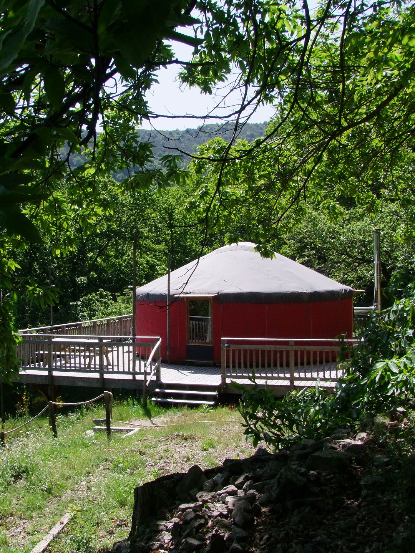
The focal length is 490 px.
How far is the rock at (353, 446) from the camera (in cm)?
353.1
